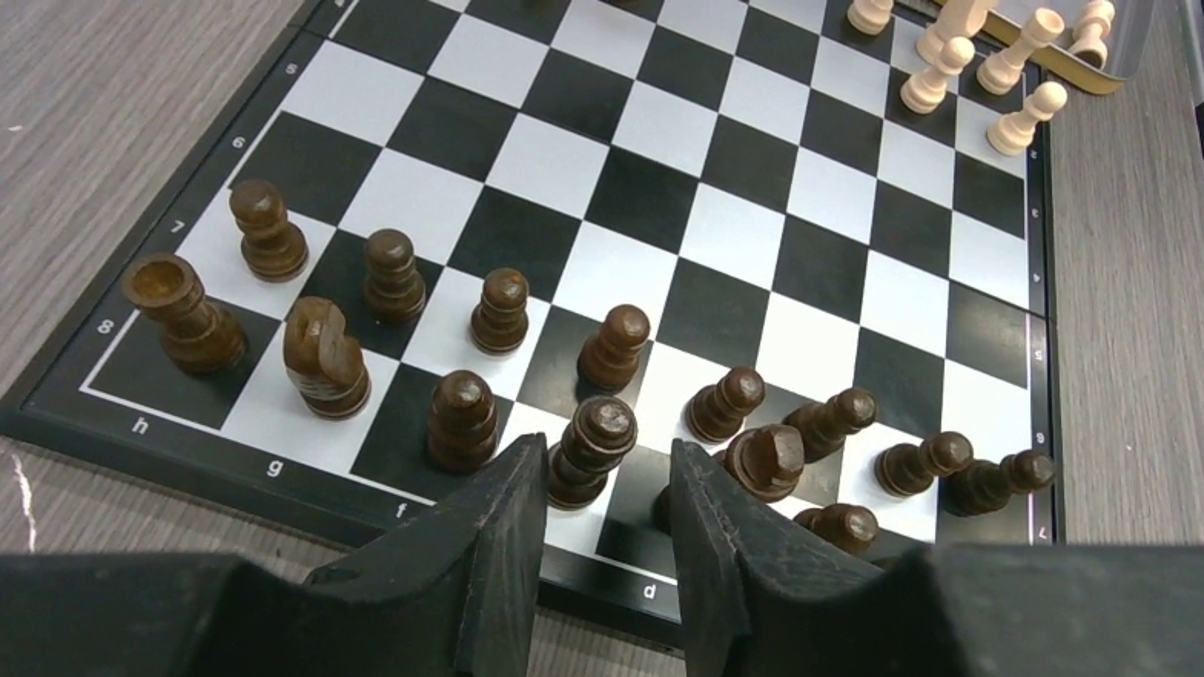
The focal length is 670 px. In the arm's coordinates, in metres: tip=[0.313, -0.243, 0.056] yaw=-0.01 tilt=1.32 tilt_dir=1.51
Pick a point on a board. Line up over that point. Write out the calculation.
Board: at (665, 152)
Where the gripper would land: (604, 452)
Gap right in the image ≈ 0.025 m
Gap up in the image ≈ 0.114 m
Image right, in the arm's axes = (cos(yaw), sin(yaw)) = (cos(-0.01), sin(-0.01)) = (1.000, -0.010)
Image up, in the arm's axes = (-sin(yaw), cos(yaw)) = (0.010, 1.000)
Move = gap right × image right + gap up × image up = 0.025 × (1.000, -0.010) + 0.114 × (0.010, 1.000) = (0.026, 0.114) m
Target = tip + move = (0.313, -0.243) + (0.026, 0.114) = (0.339, -0.129) m
Length of the move = √(0.026² + 0.114²) = 0.117 m
Lined up before the move (within 0.02 m)? 0.117 ≥ 0.02, so no
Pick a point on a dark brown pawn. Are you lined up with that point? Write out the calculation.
Dark brown pawn: at (272, 246)
Where the gripper would land: (604, 452)
Gap right in the image ≈ -0.083 m
Gap up in the image ≈ 0.052 m
Image right, in the arm's axes = (cos(yaw), sin(yaw)) = (cos(-0.01), sin(-0.01)) = (1.000, -0.010)
Image up, in the arm's axes = (-sin(yaw), cos(yaw)) = (0.010, 1.000)
Move = gap right × image right + gap up × image up = -0.083 × (1.000, -0.010) + 0.052 × (0.010, 1.000) = (-0.082, 0.053) m
Target = tip + move = (0.313, -0.243) + (-0.082, 0.053) = (0.231, -0.190) m
Length of the move = √((-0.082)² + 0.053²) = 0.098 m
Lined up (within 0.02 m)? 0.098 ≥ 0.02, so no
